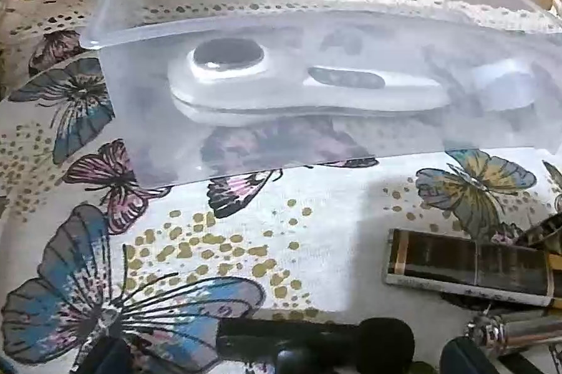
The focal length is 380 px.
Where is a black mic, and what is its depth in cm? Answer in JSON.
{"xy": [377, 346], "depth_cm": 10.9}
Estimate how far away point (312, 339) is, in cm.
10.9
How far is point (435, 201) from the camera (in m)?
0.16
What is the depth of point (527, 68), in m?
0.14
